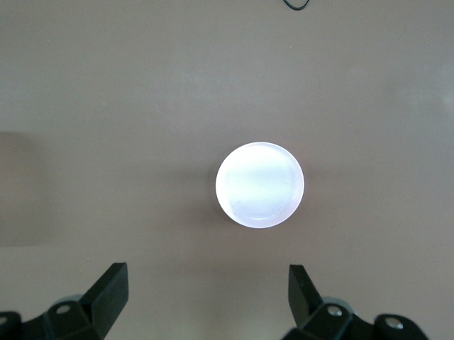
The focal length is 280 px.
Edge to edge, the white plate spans 7 inches.
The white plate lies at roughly 23 inches from the camera.
